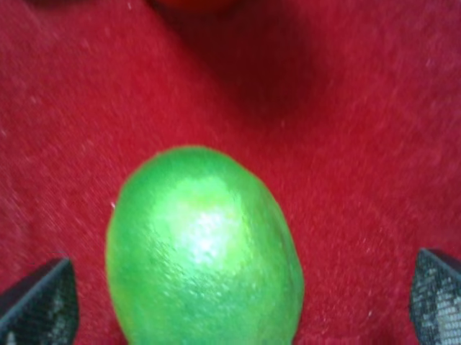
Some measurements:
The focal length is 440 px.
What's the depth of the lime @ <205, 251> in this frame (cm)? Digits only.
12.5

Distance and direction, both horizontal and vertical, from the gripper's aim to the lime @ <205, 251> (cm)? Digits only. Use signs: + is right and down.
[-1.0, -0.5]

